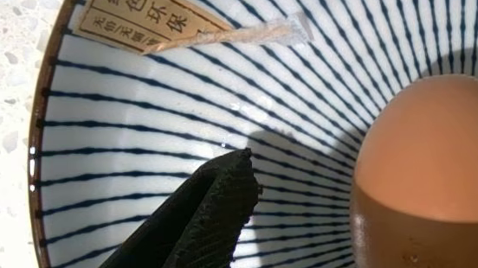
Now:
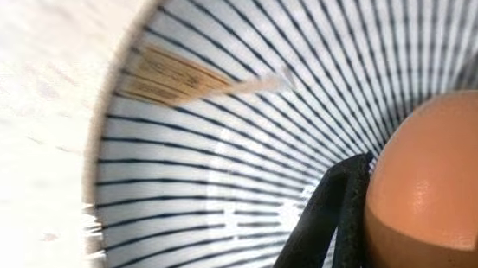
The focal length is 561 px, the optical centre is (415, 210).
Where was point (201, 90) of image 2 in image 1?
[187, 35]
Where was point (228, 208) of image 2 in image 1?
hidden
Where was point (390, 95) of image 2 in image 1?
[434, 58]
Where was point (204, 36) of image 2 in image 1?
out of view
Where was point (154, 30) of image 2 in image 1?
out of view
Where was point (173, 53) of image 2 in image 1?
out of view
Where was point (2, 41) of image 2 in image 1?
out of view
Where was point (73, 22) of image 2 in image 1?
out of view
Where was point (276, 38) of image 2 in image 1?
out of view
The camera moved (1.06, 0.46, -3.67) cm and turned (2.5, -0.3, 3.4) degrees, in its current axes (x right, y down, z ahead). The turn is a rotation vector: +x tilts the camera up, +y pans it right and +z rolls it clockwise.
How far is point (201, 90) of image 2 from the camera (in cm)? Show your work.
In image 1: (187, 35)
Lens distortion: small
With the camera's turn undone = (187, 35) rotated by (-2.5, 0.3, -3.4) degrees = (184, 75)
Parallax in x = 184 - 201 = -17 px
Pixels from centre = 184 - 415 = -231 px
Depth = (focal length * move right - pixels from centre * move ahead) / parallax = (561 * 1.06 - (-231) * (-3.67)) / (-17) = (594.66 - 847.77) / (-17) = -253.11 / (-17) = 14.9 cm
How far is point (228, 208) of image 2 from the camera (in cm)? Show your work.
In image 1: hidden, so can't triangulate
Depth: about 16.5 cm
